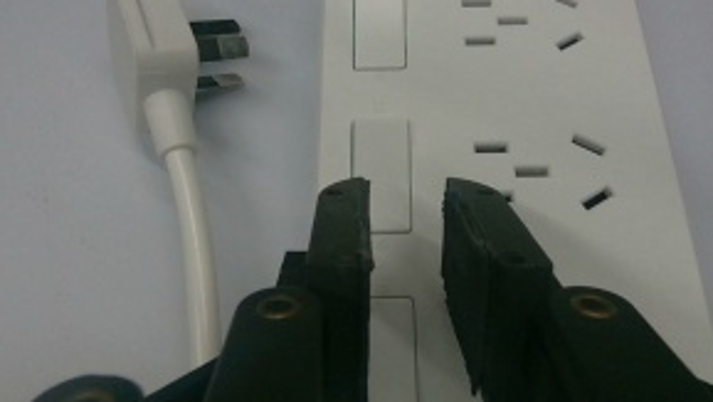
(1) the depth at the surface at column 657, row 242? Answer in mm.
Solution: roughly 117 mm
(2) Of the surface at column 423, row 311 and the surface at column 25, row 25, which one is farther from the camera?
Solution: the surface at column 25, row 25
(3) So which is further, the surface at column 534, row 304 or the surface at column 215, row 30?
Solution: the surface at column 215, row 30
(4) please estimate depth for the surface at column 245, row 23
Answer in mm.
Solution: roughly 177 mm
